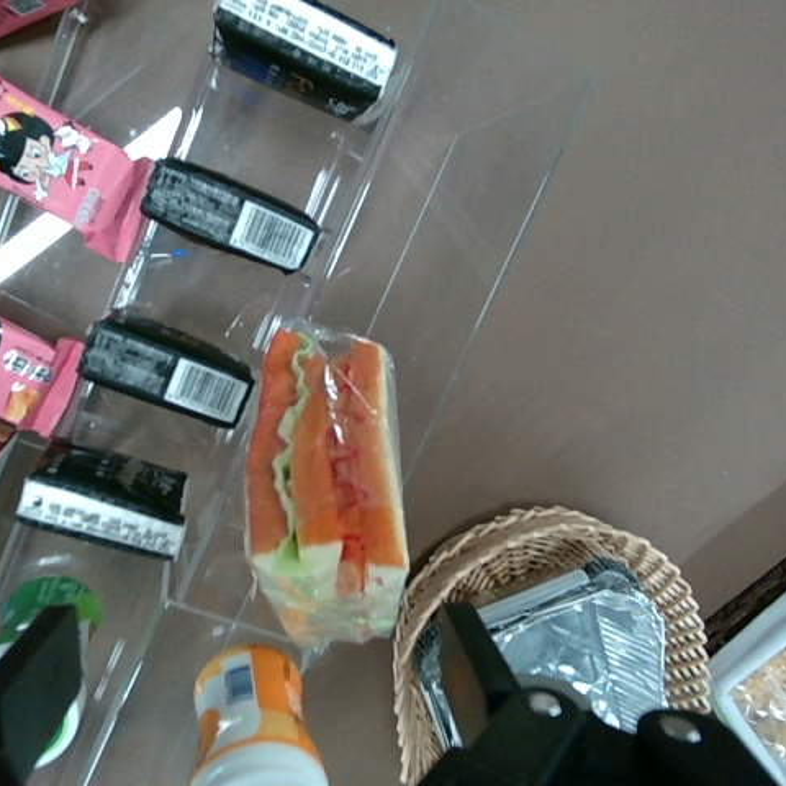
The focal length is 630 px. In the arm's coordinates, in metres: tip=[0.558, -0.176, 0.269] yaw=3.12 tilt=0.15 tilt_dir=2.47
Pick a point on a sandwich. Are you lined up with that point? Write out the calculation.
Sandwich: at (326, 477)
Going straight down, the gripper lands at: (260, 557)
Error right in the picture ≈ 0.022 m
Error up in the picture ≈ 0.016 m
Picture right, in the arm's axes = (cos(yaw), sin(yaw)) = (cos(3.12), sin(3.12)) = (-1.000, 0.022)
Picture up, in the arm's axes = (-sin(yaw), cos(yaw)) = (-0.022, -1.000)
Move = error right × picture right + error up × picture up = 0.022 × (-1.000, 0.022) + 0.016 × (-0.022, -1.000) = (-0.022, -0.016) m
Target = tip + move = (0.558, -0.176) + (-0.022, -0.016) = (0.536, -0.192) m
Length of the move = √((-0.022)² + (-0.016)²) = 0.027 m
Lined up (within 0.02 m)? 0.027 ≥ 0.02, so no
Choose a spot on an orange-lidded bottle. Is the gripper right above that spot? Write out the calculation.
Orange-lidded bottle: at (254, 708)
Going straight down, the gripper lands at: (260, 557)
Error right in the picture ≈ -0.004 m
Error up in the picture ≈ -0.095 m
Picture right, in the arm's axes = (cos(yaw), sin(yaw)) = (cos(3.12), sin(3.12)) = (-1.000, 0.022)
Picture up, in the arm's axes = (-sin(yaw), cos(yaw)) = (-0.022, -1.000)
Move = error right × picture right + error up × picture up = -0.004 × (-1.000, 0.022) + (-0.095) × (-0.022, -1.000) = (0.006, 0.095) m
Target = tip + move = (0.558, -0.176) + (0.006, 0.095) = (0.564, -0.081) m
Length of the move = √(0.006² + 0.095²) = 0.095 m
Lined up (within 0.02 m)? 0.095 ≥ 0.02, so no
